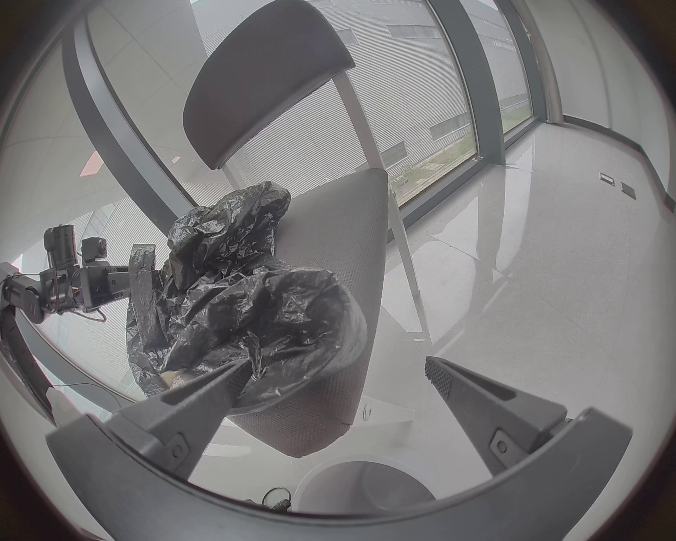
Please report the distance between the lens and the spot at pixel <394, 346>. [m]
0.504
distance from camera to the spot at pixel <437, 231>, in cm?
71.0
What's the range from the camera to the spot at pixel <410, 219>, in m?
0.785
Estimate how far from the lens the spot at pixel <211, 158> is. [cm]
33.0
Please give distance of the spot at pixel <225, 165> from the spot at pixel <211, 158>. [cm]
4.3
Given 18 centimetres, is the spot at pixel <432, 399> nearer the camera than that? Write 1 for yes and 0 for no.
0
